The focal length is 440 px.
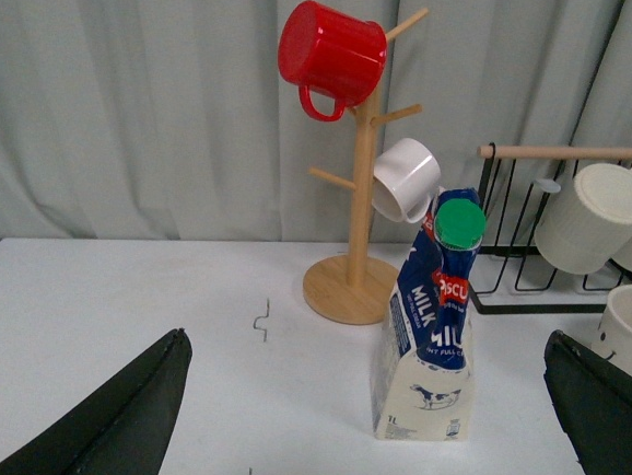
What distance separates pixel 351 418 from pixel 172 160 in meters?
0.361

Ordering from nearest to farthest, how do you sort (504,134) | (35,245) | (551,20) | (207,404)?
(207,404) → (551,20) → (504,134) → (35,245)

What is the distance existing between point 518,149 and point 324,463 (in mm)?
362

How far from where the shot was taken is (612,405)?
0.256 feet

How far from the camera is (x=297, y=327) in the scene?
477 millimetres

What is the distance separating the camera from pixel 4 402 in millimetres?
393

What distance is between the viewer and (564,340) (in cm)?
9.3

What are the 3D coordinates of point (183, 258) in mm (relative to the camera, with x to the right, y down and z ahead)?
(-178, 29, 587)

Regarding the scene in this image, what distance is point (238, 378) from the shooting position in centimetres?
41.7

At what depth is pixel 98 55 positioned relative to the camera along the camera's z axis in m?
0.472

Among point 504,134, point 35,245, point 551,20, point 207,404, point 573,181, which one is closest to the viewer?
point 207,404

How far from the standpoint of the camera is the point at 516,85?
0.497 m

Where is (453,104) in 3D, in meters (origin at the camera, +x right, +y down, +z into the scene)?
(0.155, -0.150, 0.491)

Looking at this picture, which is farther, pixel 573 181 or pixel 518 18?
pixel 518 18

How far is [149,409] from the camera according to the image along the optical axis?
0.081 meters

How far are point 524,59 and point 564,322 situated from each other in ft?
0.979

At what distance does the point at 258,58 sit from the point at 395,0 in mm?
155

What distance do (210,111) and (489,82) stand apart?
319 mm

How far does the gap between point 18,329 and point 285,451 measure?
0.332 meters

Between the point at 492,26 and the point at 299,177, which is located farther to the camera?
the point at 299,177

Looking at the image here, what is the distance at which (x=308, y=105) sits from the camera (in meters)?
0.371

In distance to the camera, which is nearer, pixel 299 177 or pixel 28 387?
pixel 28 387

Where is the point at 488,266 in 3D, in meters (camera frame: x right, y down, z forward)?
(0.228, 0.038, 0.574)
